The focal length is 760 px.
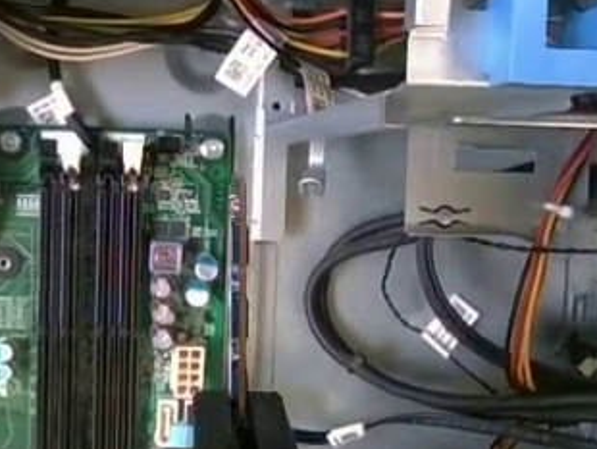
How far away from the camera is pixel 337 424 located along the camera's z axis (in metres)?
0.30

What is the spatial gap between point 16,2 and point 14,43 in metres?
0.02

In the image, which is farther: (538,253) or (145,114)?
(145,114)

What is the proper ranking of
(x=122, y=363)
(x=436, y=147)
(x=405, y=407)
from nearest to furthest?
(x=436, y=147), (x=122, y=363), (x=405, y=407)

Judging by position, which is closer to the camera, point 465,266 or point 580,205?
point 580,205

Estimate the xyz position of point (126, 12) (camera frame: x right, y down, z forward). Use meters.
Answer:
(-0.063, -0.078, 0.272)

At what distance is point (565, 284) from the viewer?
325mm

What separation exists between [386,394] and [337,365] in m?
0.02

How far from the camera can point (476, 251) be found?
0.31 metres

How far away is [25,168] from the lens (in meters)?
0.26

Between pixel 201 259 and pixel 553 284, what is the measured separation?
0.484ft

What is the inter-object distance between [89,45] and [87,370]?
0.12 m

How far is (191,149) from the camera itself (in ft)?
0.89

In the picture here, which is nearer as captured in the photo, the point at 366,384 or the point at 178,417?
the point at 178,417

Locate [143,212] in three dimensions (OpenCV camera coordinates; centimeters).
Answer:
(-5.6, -0.4, 26.9)

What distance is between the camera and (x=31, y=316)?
0.869 feet

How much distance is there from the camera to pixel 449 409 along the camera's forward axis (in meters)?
0.29

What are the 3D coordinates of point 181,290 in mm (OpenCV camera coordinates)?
(-42, 24, 273)

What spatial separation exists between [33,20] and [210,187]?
0.09 meters

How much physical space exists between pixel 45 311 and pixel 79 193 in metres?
0.04

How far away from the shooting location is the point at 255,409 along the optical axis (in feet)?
0.52

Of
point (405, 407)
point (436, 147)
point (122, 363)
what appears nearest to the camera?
point (436, 147)

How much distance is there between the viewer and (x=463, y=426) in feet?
0.94
